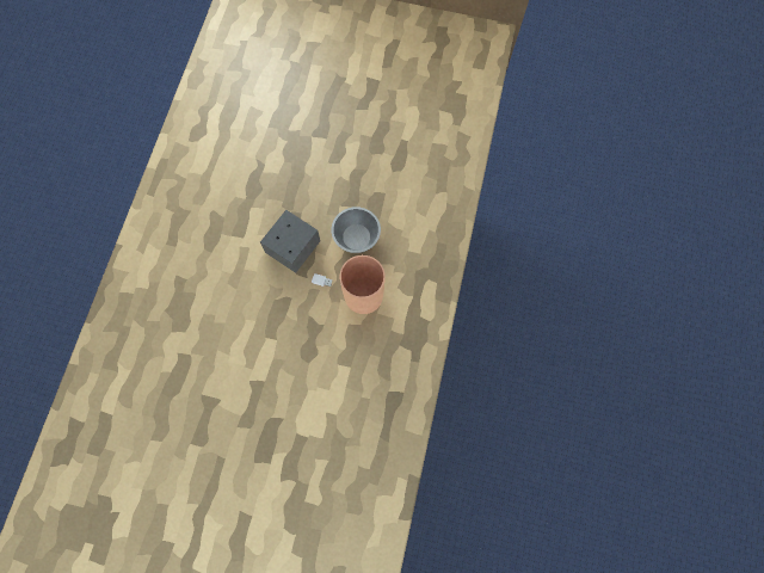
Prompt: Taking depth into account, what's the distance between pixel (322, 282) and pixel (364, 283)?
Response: 0.071 metres

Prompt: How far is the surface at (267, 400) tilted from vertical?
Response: 90 deg

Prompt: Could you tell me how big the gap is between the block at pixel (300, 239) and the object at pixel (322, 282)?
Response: 0.029 metres

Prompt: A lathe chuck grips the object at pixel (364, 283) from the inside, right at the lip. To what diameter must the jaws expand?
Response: 0.066 metres

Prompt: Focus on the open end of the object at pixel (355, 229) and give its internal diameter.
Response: 0.076 metres

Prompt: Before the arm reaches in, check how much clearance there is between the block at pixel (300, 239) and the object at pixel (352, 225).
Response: 0.022 metres

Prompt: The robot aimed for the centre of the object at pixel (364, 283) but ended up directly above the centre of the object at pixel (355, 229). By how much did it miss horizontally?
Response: 0.106 metres

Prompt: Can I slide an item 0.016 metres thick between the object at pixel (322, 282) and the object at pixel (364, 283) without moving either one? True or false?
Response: true

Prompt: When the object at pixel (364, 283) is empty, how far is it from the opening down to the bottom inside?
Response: 0.098 metres

